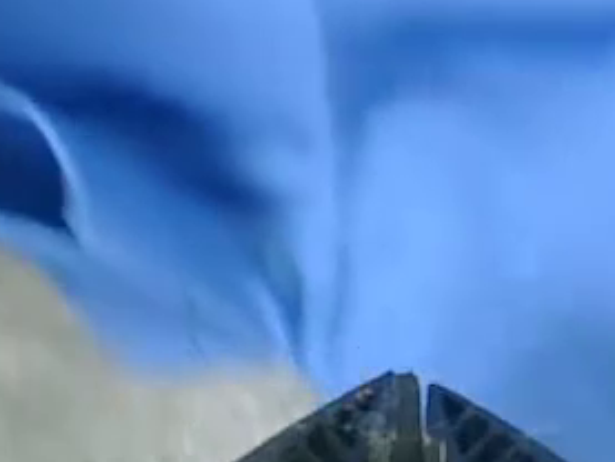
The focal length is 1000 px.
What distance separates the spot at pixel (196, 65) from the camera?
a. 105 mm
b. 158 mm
b.
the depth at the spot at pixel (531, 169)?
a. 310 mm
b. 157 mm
b.
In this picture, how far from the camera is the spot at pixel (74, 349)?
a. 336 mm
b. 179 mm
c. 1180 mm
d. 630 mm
b.
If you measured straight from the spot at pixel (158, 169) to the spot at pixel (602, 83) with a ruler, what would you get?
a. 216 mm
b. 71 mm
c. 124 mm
b.
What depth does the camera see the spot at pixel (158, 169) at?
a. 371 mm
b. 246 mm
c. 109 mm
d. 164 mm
d.
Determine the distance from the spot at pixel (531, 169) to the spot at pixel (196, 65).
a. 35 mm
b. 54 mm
b.
